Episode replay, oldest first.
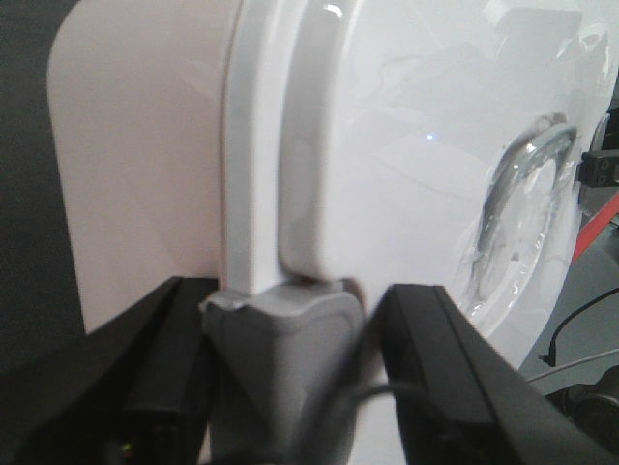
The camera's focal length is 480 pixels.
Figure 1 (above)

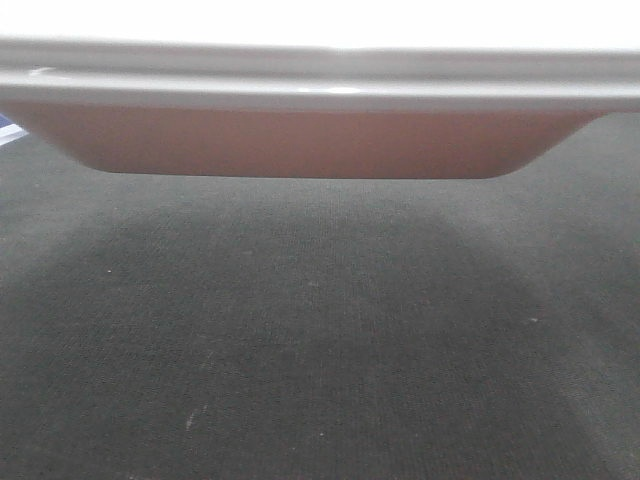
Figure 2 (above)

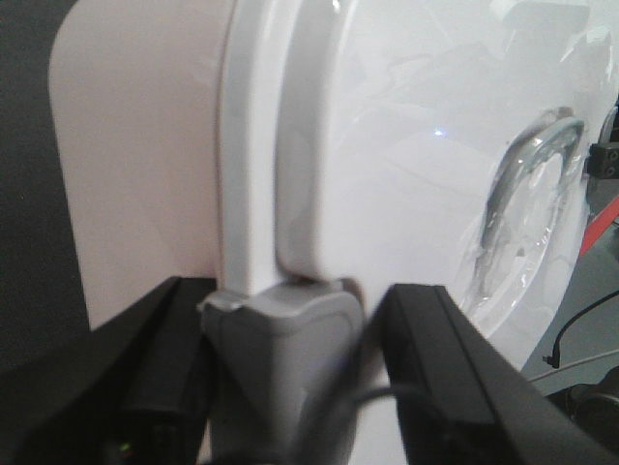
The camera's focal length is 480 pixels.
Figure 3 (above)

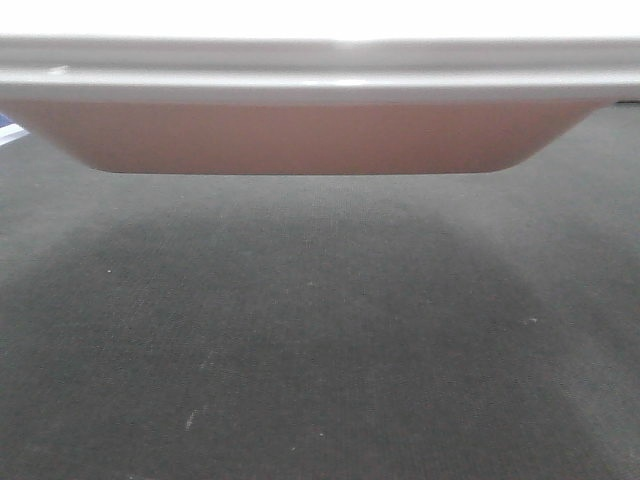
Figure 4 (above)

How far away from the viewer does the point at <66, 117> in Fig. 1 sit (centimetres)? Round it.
Maybe 12 cm.
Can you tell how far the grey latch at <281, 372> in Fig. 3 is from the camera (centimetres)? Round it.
Maybe 9 cm.
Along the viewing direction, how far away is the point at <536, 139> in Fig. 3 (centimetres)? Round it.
Roughly 17 cm.
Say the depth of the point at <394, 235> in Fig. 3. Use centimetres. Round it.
Approximately 12 cm.
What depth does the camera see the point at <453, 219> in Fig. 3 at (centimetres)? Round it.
Close to 15 cm.
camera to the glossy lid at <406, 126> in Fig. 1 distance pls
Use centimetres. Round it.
Depth: 11 cm.
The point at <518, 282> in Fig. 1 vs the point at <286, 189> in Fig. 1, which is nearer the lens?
The point at <286, 189> in Fig. 1 sits closer.
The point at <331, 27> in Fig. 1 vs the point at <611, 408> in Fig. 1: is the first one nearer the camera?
Yep
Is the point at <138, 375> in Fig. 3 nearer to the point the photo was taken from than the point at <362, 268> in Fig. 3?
Yep
